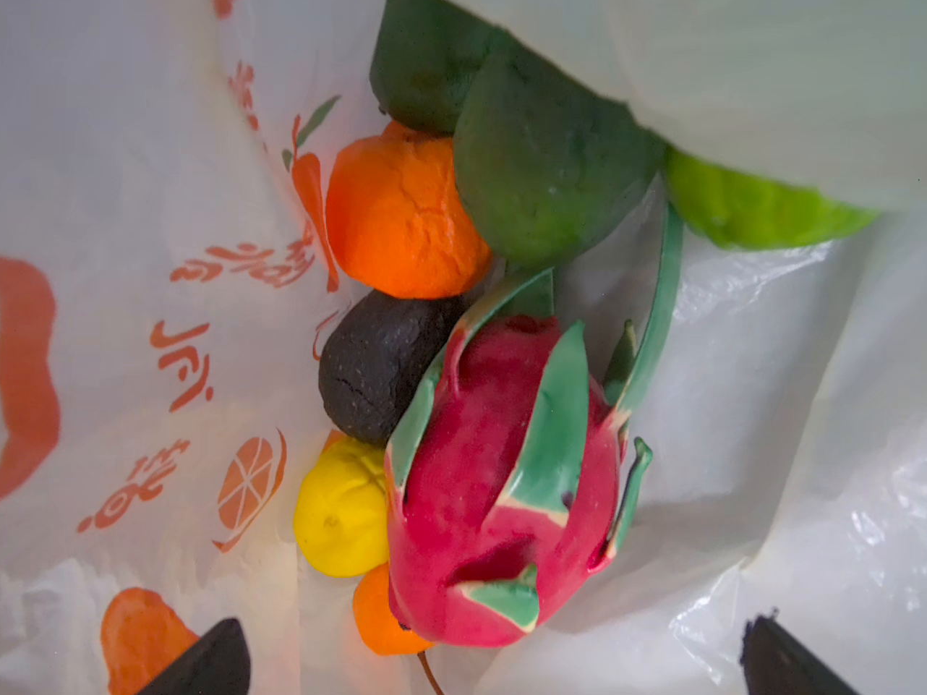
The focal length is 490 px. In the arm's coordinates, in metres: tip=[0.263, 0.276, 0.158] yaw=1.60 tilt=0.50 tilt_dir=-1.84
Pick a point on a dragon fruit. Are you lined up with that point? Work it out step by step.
Dragon fruit: at (509, 522)
Where the gripper would land: (613, 441)
Gap right in the image ≈ -0.022 m
Gap up in the image ≈ -0.014 m
Image right, in the arm's axes = (cos(yaw), sin(yaw)) = (cos(1.60), sin(1.60)) = (-0.029, 1.000)
Image up, in the arm's axes = (-sin(yaw), cos(yaw)) = (-1.000, -0.029)
Move = gap right × image right + gap up × image up = -0.022 × (-0.029, 1.000) + (-0.014) × (-1.000, -0.029) = (0.015, -0.022) m
New position = tip + move = (0.263, 0.276) + (0.015, -0.022) = (0.278, 0.254) m
Distance to move = √(0.015² + (-0.022)²) = 0.027 m
Lined up (within 0.02 m)? 0.027 ≥ 0.02, so no
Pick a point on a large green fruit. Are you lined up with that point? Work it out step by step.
Large green fruit: at (426, 88)
Where the gripper would land: (613, 441)
Gap right in the image ≈ -0.076 m
Gap up in the image ≈ 0.109 m
Image right, in the arm's axes = (cos(yaw), sin(yaw)) = (cos(1.60), sin(1.60)) = (-0.029, 1.000)
Image up, in the arm's axes = (-sin(yaw), cos(yaw)) = (-1.000, -0.029)
Move = gap right × image right + gap up × image up = -0.076 × (-0.029, 1.000) + 0.109 × (-1.000, -0.029) = (-0.107, -0.079) m
New position = tip + move = (0.263, 0.276) + (-0.107, -0.079) = (0.156, 0.197) m
Distance to move = √((-0.107)² + (-0.079)²) = 0.133 m
Lined up (within 0.02 m)? 0.133 ≥ 0.02, so no
